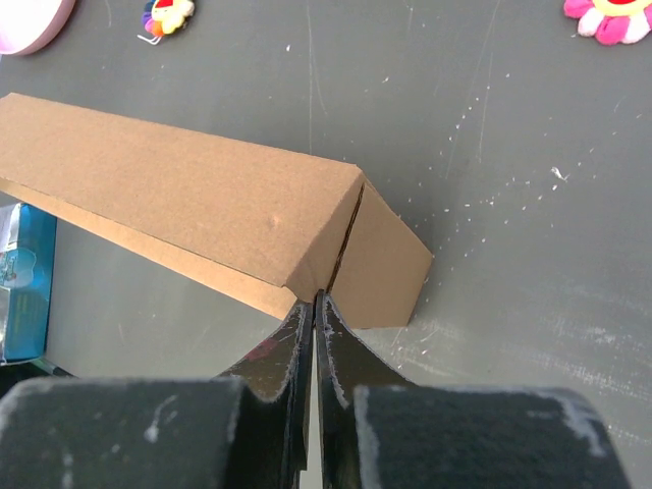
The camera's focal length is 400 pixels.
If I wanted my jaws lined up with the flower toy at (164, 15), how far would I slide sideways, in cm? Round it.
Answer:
Left: 18 centimeters
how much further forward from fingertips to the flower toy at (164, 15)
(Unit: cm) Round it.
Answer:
40 centimeters
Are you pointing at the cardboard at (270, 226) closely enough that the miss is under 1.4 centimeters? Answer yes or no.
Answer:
No
